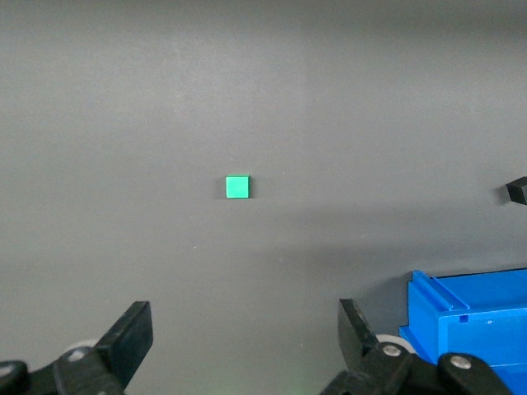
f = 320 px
Find the left/right offset of the blue bin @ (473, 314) relative to the tips of the gripper. [millimetres] Positive means right. +303
What two moves in the plane at right angles to the fingers would put the TCP in line with the green cube? [millimetres] Count right and up as positive. -39, +59
Is the gripper going to be short of the green cube even after moving 240 millimetres in the direction it points? yes
